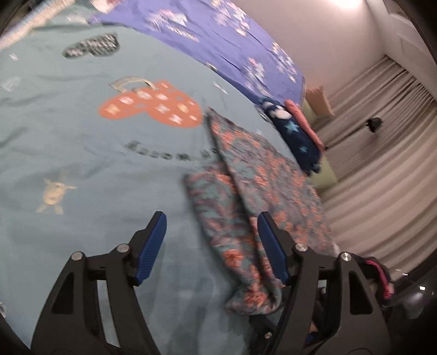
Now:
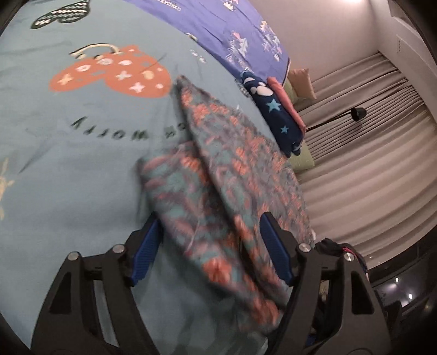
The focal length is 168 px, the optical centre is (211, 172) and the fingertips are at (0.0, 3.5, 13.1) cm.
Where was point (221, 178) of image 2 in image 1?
[244, 188]
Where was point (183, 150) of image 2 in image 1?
[217, 168]
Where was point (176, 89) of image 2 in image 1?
[207, 120]
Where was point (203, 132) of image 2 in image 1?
[230, 154]
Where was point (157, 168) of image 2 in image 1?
[199, 181]
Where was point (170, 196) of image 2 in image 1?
[207, 202]
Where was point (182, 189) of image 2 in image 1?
[215, 197]
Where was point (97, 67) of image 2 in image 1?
[138, 100]
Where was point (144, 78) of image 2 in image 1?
[180, 111]
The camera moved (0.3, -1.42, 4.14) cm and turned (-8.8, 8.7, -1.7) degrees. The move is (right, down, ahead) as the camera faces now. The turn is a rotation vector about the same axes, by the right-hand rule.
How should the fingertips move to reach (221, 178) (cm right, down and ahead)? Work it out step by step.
Match in image 1: (244, 188)
Lens distortion: small
Corrected for the turn = (244, 188) rotated by (8.8, -8.7, 1.7) degrees = (218, 163)
Disparity in y = 163 − 178 = -15 px
Pixels from centre = 163 − 172 = -9 px
Depth = (focal length × move down − pixels from centre × move ahead) / disparity = (168 × (-1.42) − (-9) × 4.14) / (-15) = (-238.56 − (-37.26)) / (-15) = -201.3 / (-15) = 13.4 cm
Right of the camera = (x − centre x) × depth / focal length = (221 − 211) × 13.4 / 168 = 0.8 cm
Down from the camera = (y − centre y) × depth / focal length = (178 − 172) × 13.4 / 168 = 0.5 cm
From the fingertips = (right, down, depth) − fingertips = (0.8, 0.5, 13.4) − (0.0, 3.5, 13.1) = (0.8, -3.0, 0.3) cm
Between the fingers? no
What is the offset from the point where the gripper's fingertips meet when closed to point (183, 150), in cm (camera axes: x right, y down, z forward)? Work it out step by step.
Match in image 1: (217, 168)
Lens distortion: too large to triangulate
Depth by eye ≈ 14.1 cm
Right of the camera = (x − centre x) × depth / focal length = (183 − 211) × 14.1 / 168 = -2.4 cm
Down from the camera = (y − centre y) × depth / focal length = (150 − 172) × 14.1 / 168 = -1.8 cm
From the fingertips = (right, down, depth) − fingertips = (-2.4, -1.8, 14.1) − (0.0, 3.5, 13.1) = (-2.4, -5.3, 1.0) cm
Between the fingers? no
